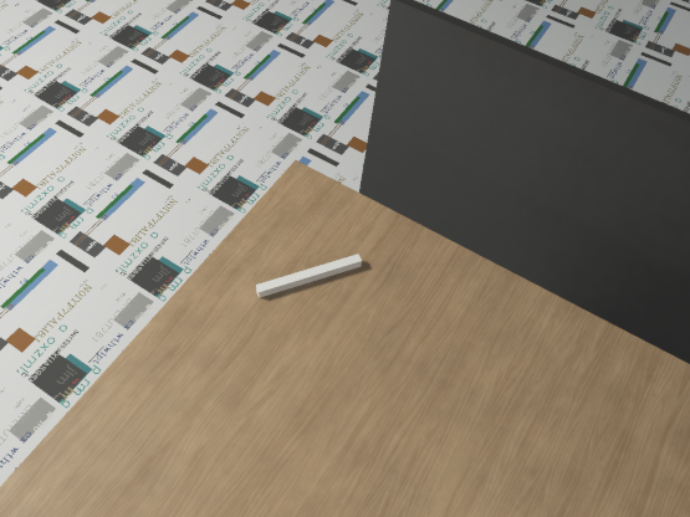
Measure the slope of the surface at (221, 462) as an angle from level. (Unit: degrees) ~0°
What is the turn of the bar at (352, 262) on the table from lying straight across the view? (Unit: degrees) ~23°
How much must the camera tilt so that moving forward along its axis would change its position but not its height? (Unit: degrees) ~56°
